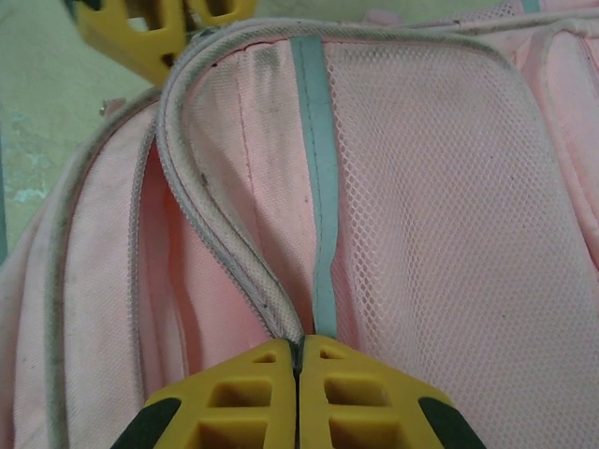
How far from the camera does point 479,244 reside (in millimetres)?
119

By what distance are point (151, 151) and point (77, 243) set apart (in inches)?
1.59

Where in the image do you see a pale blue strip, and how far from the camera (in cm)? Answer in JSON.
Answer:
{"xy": [314, 168], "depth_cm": 11.9}

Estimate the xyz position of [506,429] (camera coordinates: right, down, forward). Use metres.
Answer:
(0.063, 0.062, 0.109)

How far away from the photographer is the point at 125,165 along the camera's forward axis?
0.424 feet

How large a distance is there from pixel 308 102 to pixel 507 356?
0.102 metres

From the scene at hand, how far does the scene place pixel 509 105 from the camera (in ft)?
0.426

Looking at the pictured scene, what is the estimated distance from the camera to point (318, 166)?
119 mm

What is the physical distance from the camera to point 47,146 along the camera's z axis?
8.95 inches

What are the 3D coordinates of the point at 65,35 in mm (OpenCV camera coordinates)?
(-161, -131, 255)

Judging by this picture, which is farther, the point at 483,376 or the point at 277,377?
the point at 483,376

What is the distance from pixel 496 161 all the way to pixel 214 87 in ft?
0.315

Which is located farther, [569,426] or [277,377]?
[569,426]

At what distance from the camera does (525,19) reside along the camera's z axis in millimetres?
164

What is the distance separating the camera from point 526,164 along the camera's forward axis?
0.417 ft

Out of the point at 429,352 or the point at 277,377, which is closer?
the point at 277,377

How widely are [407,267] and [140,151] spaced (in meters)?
0.097

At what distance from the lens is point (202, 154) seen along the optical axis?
4.33 inches
